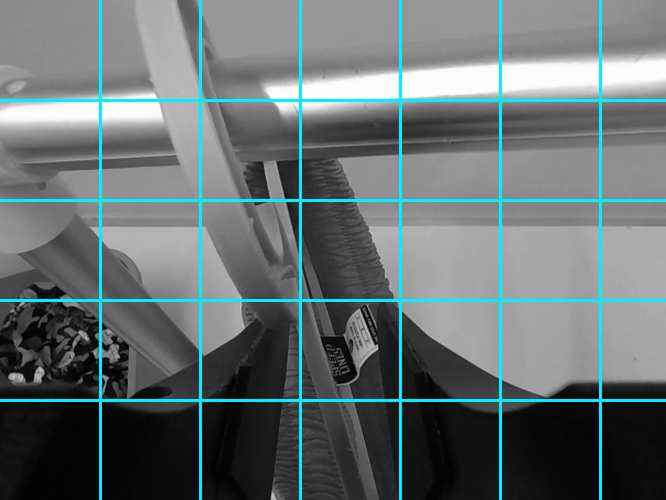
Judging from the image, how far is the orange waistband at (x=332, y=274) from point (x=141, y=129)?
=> 0.138 metres
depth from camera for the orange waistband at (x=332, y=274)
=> 0.212 metres
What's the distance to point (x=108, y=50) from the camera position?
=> 0.531 metres
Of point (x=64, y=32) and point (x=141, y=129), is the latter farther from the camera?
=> no
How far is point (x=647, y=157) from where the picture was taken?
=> 0.568 metres
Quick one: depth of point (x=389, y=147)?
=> 0.080 metres
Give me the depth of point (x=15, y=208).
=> 0.108 metres
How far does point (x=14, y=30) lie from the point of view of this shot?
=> 0.523 metres
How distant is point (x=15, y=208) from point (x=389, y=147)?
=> 0.095 metres
